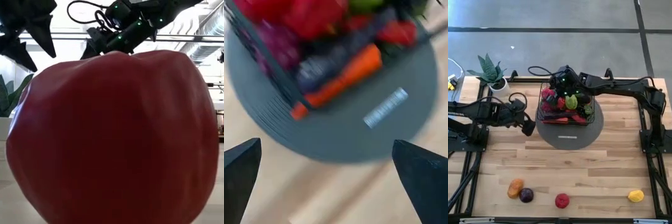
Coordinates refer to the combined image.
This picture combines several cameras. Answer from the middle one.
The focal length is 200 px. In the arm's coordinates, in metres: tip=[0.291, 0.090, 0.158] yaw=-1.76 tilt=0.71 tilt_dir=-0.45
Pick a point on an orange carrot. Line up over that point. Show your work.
Orange carrot: at (343, 78)
Spot straight below the gripper: (294, 169)
Offset right in the picture ≈ 0.052 m
Offset up in the picture ≈ 0.107 m
Picture right, in the arm's axes = (cos(yaw), sin(yaw)) = (cos(-1.76), sin(-1.76)) = (-0.188, -0.982)
Picture up, in the arm's axes = (-sin(yaw), cos(yaw)) = (0.982, -0.188)
Move = offset right × picture right + offset up × picture up = 0.052 × (-0.188, -0.982) + 0.107 × (0.982, -0.188) = (0.095, -0.071) m
Target = tip + move = (0.291, 0.090) + (0.095, -0.071) = (0.386, 0.019) m
Distance to move = √(0.095² + (-0.071)²) = 0.119 m
Lined up before moving (within 0.02 m)? 0.119 ≥ 0.02, so no
